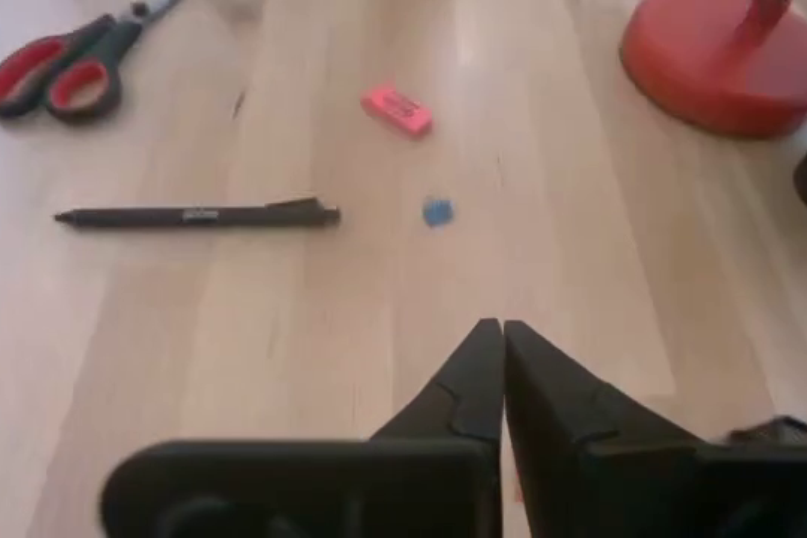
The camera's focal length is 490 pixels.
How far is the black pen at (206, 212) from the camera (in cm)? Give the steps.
Physical size ≈ 14.8 cm
Edges: (54, 215), (339, 211)
Apparent size = √((339 - 54)² + (215 - 211)²) = 285 px
Depth = focal length · physical size / apparent size = 490 · 14.8 / 285 = 25.4 cm
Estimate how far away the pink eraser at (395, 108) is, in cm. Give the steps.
Physical size ≈ 4.8 cm
Edges: (367, 92), (430, 128)
Apparent size = √((430 - 367)² + (128 - 92)²) = 73 px
Depth = focal length · physical size / apparent size = 490 · 4.8 / 73 = 32.2 cm
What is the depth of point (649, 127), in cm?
32.6
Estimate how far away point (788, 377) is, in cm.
24.4
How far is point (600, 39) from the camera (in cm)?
36.9
